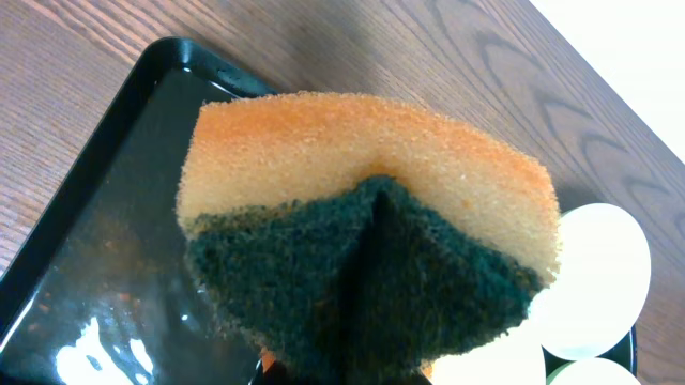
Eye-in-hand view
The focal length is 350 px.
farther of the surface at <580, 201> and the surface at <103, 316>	The surface at <580, 201>.
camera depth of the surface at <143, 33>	0.269 metres.
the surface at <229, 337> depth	0.280 metres.
